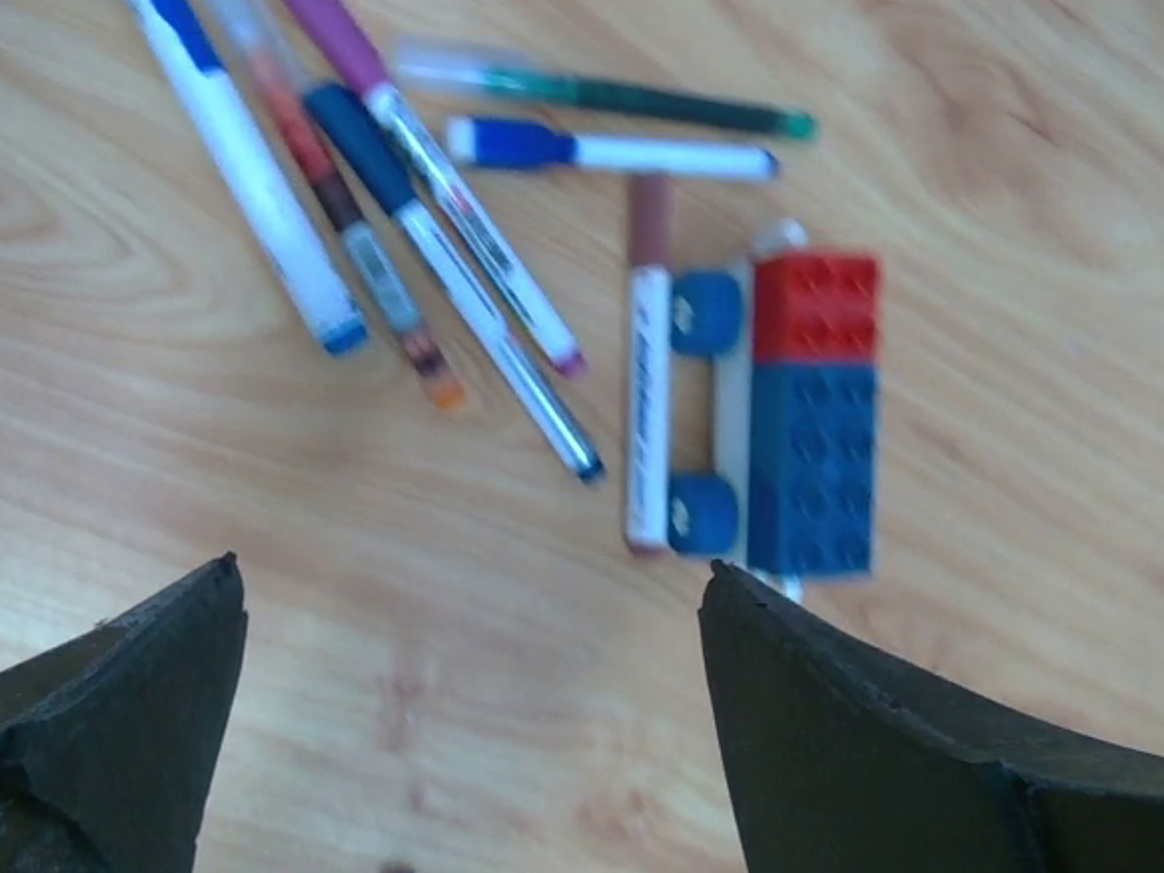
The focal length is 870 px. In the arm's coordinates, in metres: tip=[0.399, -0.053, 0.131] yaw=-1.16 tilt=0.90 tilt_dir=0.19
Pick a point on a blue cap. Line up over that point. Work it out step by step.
Blue cap: at (494, 142)
Where the gripper would land: (367, 527)
Gap right in the picture ≈ 0.032 m
Gap up in the picture ≈ 0.114 m
Picture right, in the arm's axes = (cos(yaw), sin(yaw)) = (cos(-1.16), sin(-1.16)) = (0.399, -0.917)
Picture up, in the arm's axes = (-sin(yaw), cos(yaw)) = (0.917, 0.399)
Move = gap right × picture right + gap up × picture up = 0.032 × (0.399, -0.917) + 0.114 × (0.917, 0.399) = (0.117, 0.016) m
Target = tip + move = (0.399, -0.053) + (0.117, 0.016) = (0.516, -0.037) m
Distance to move = √(0.117² + 0.016²) = 0.118 m
Lined up to begin with (within 0.02 m)? 0.118 ≥ 0.02, so no
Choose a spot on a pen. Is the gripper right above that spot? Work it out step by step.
Pen: at (204, 88)
Where the gripper would land: (367, 527)
Gap right in the picture ≈ -0.048 m
Gap up in the picture ≈ 0.117 m
Picture right, in the arm's axes = (cos(yaw), sin(yaw)) = (cos(-1.16), sin(-1.16)) = (0.399, -0.917)
Picture up, in the arm's axes = (-sin(yaw), cos(yaw)) = (0.917, 0.399)
Move = gap right × picture right + gap up × picture up = -0.048 × (0.399, -0.917) + 0.117 × (0.917, 0.399) = (0.088, 0.091) m
Target = tip + move = (0.399, -0.053) + (0.088, 0.091) = (0.487, 0.038) m
Distance to move = √(0.088² + 0.091²) = 0.127 m
Lined up (within 0.02 m)? 0.127 ≥ 0.02, so no
